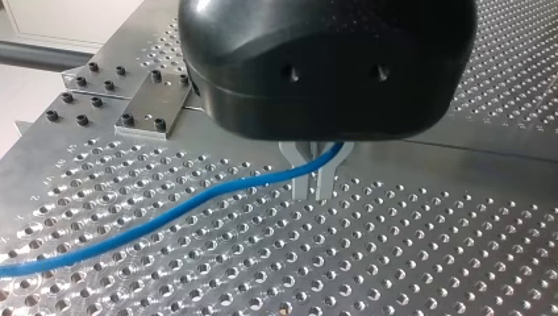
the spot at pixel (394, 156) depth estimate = 38.9cm.
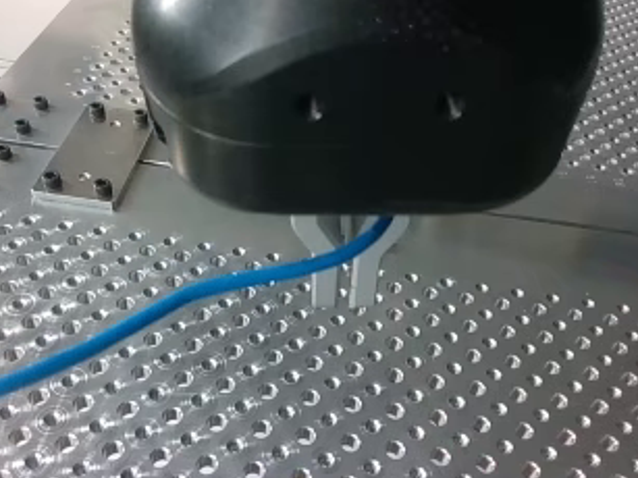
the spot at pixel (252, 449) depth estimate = 27.0cm.
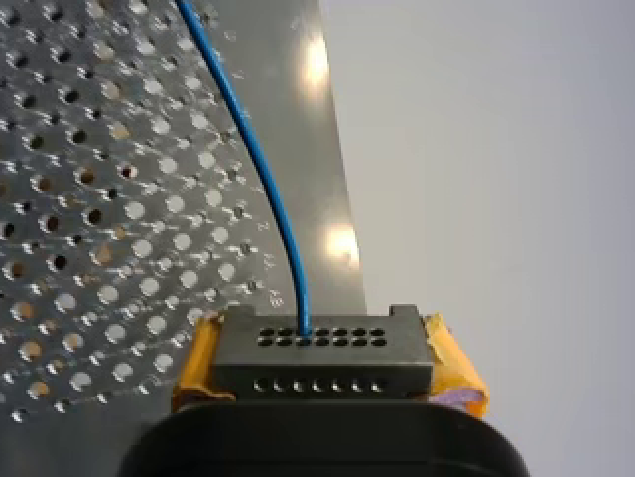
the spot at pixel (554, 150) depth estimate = 37.9cm.
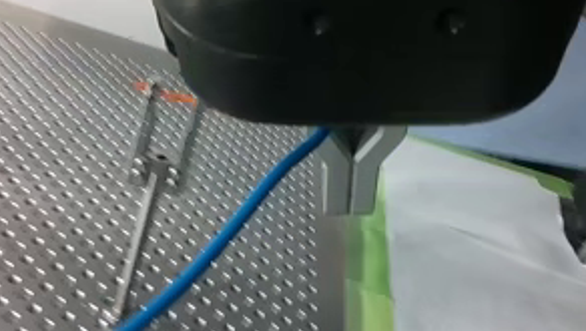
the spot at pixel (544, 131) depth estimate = 90.6cm.
